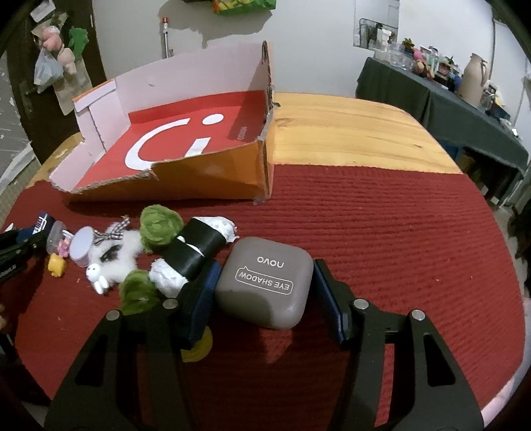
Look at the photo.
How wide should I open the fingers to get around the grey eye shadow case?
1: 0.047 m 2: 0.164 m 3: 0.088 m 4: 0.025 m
1
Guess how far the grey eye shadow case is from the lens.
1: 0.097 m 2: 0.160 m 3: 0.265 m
1
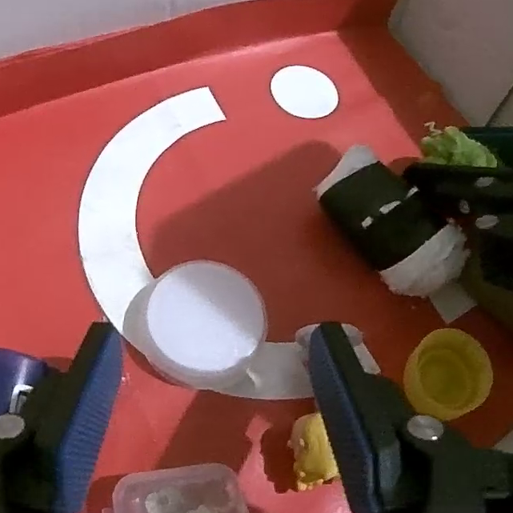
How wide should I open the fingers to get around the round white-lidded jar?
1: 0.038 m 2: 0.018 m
1
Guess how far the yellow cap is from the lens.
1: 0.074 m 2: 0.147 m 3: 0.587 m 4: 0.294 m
2
